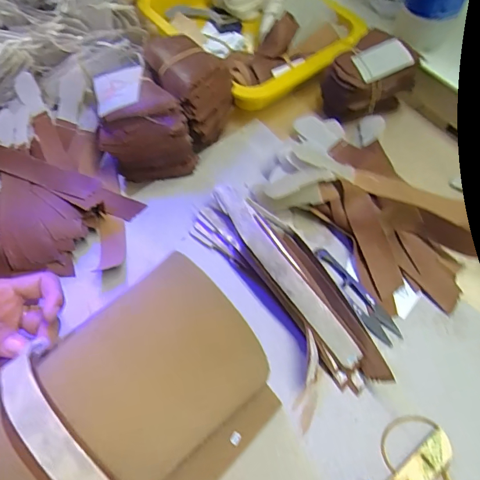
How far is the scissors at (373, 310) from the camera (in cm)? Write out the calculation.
Opposite edges: (319, 248), (400, 338)
True span parallel to the image plane ≈ 10.7 cm
Span in pixels = √((400 - 319)² + (338 - 248)²) = 121 px
Focal length ≈ 380 px
Depth = focal length · true span / span in pixels = 380 · 10.7 / 121 = 33.6 cm
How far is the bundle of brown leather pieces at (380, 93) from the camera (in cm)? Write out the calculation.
Opposite edges: (322, 77), (416, 76)
True span parallel to the image plane ≈ 10.3 cm
Span in pixels = √((416 - 322)² + (77 - 76)²) = 94 px
Depth = focal length · true span / span in pixels = 380 · 10.3 / 94 = 41.6 cm
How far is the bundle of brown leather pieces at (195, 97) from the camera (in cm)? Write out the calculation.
Opposite edges: (152, 37), (214, 142)
True span parallel to the image plane ≈ 13.2 cm
Span in pixels = √((214 - 152)² + (142 - 37)²) = 122 px
Depth = focal length · true span / span in pixels = 380 · 13.2 / 122 = 41.1 cm
